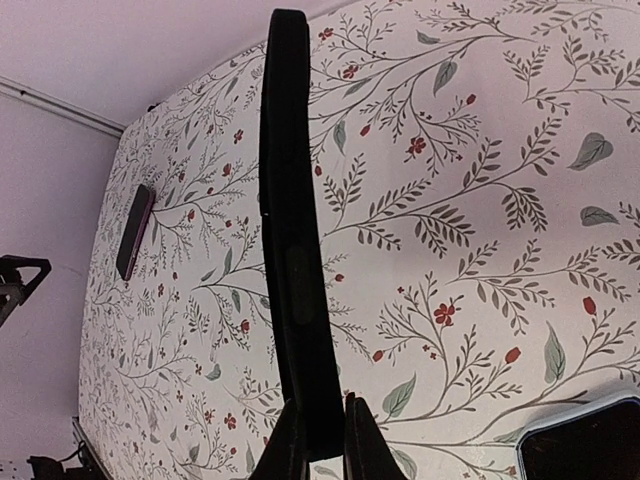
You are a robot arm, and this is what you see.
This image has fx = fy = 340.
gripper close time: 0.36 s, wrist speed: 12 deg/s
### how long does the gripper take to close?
the gripper takes 0.36 s to close.

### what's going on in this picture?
a dark gripper is at a long black item lying on a pale cloth printed with leafy vines and red flowers, with a couple of other dark objects nearby.

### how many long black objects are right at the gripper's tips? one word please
one

### What depth does the camera see the point located at <290, 229> at?
0.083 metres

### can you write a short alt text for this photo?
a gripper reaches toward a long black object on a floral-patterned surface.

